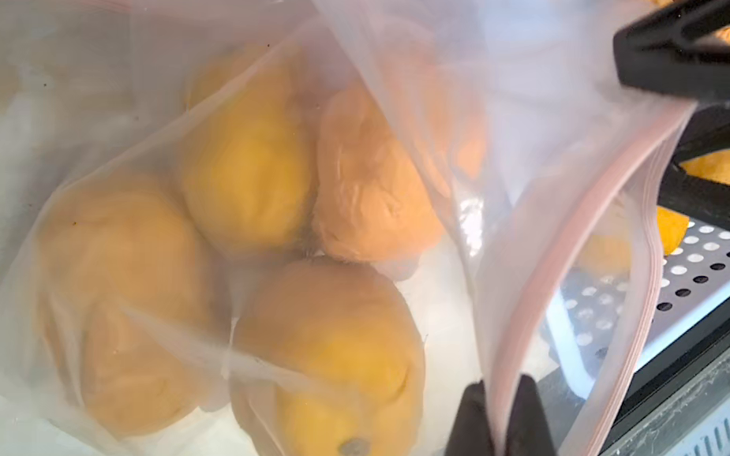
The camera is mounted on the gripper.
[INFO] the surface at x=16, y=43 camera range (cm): 24
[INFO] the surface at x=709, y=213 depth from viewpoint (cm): 13
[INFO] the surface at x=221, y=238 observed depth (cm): 21
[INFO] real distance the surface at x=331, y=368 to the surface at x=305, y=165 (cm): 7
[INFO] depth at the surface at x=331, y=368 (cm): 18
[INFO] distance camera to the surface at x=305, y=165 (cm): 20
